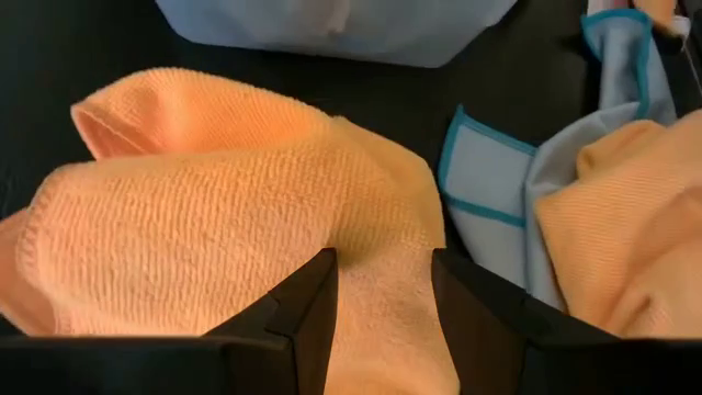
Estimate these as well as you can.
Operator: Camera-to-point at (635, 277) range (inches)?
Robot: 6.6 inches
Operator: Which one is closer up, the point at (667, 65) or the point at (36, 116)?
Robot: the point at (36, 116)
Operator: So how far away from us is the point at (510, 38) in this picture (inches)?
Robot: 9.8 inches
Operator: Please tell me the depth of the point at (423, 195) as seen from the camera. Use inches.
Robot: 5.1 inches
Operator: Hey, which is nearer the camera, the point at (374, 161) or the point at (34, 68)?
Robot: the point at (374, 161)
